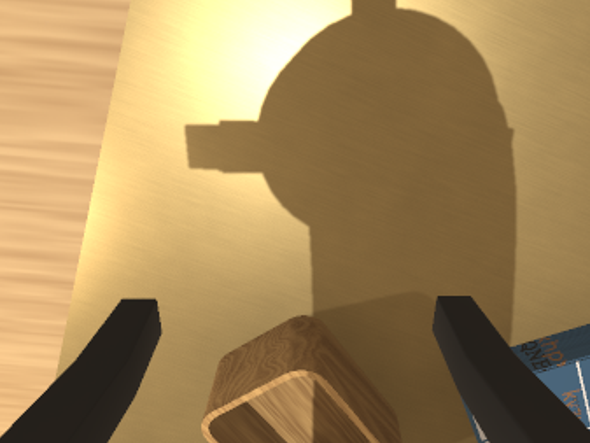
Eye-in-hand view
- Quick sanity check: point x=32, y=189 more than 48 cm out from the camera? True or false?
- False
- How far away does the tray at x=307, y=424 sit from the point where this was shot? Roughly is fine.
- Somewhere near 29 cm.
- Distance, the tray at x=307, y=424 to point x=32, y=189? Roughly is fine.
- Estimated: 21 cm.
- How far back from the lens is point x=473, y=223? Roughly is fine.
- About 23 cm.
